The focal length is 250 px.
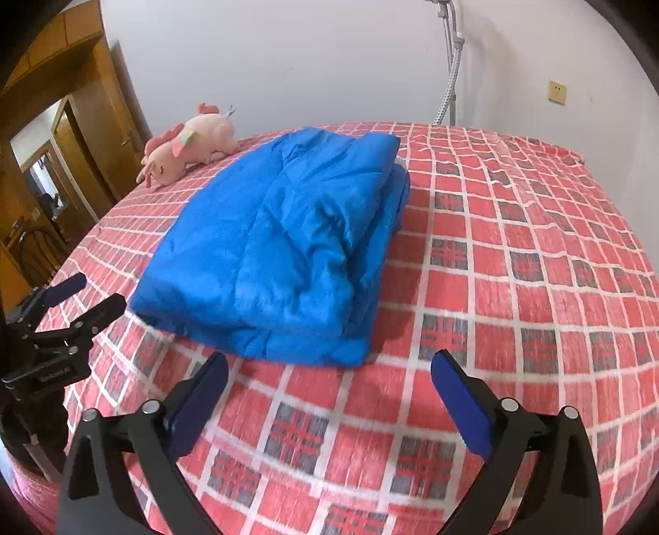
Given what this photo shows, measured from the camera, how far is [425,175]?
35.3 cm

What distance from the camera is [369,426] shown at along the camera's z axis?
15.8 centimetres

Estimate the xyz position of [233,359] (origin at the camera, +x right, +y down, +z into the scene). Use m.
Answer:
(-0.086, 0.070, 0.208)

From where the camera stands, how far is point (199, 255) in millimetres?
172

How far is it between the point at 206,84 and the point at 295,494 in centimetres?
156.3

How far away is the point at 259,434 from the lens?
0.16 meters

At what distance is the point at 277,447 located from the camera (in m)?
0.15

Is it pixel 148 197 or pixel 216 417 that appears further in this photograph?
pixel 148 197

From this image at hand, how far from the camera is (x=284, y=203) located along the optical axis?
0.19m

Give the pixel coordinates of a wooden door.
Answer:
(87,136)

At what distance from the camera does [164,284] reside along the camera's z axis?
0.554 feet

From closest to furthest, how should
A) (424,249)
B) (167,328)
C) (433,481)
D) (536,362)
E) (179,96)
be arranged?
(433,481), (536,362), (167,328), (424,249), (179,96)

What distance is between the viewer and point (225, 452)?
0.15 metres

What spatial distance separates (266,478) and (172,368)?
0.14 m

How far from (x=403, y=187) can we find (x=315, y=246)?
5.07 inches

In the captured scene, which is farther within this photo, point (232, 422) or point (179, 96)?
point (179, 96)

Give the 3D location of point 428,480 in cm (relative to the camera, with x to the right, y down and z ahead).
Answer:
(6.7, 13.6, 12.3)

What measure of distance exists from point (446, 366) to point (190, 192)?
0.59 m
